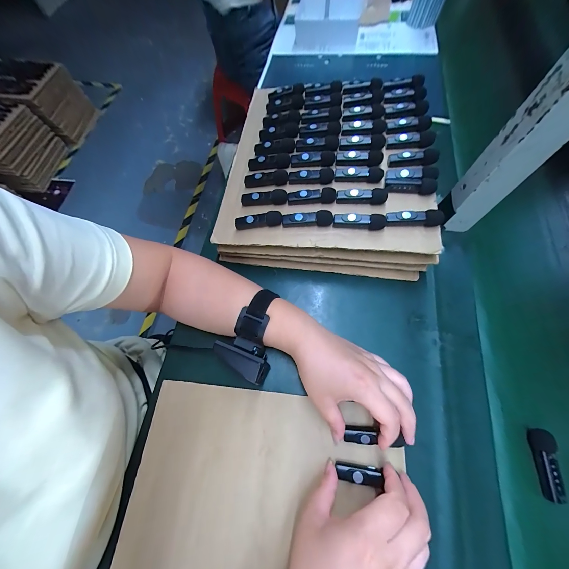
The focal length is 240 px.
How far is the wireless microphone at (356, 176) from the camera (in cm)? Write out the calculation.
Opposite edges: (334, 174), (383, 175)
Actual span parallel to the image plane ≈ 6.8 cm
Span in the image = sqrt((383 - 334)^2 + (175 - 174)^2) = 49 px
Depth = focal length * actual span / span in the image = 240 * 6.8 / 49 = 33.3 cm
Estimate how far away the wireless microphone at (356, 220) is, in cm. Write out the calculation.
Opposite edges: (333, 221), (386, 222)
Actual span parallel to the image plane ≈ 6.7 cm
Span in the image = sqrt((386 - 333)^2 + (222 - 221)^2) = 53 px
Depth = focal length * actual span / span in the image = 240 * 6.7 / 53 = 30.3 cm
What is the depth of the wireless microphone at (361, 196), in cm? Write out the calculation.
Opposite edges: (336, 196), (387, 196)
Actual span parallel to the image plane ≈ 6.8 cm
Span in the image = 387 - 336 = 51 px
Depth = focal length * actual span / span in the image = 240 * 6.8 / 51 = 32.0 cm
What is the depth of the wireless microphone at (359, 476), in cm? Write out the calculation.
Opposite edges: (335, 469), (384, 480)
Actual span parallel to the image plane ≈ 5.2 cm
Span in the image = sqrt((384 - 335)^2 + (480 - 469)^2) = 50 px
Depth = focal length * actual span / span in the image = 240 * 5.2 / 50 = 25.0 cm
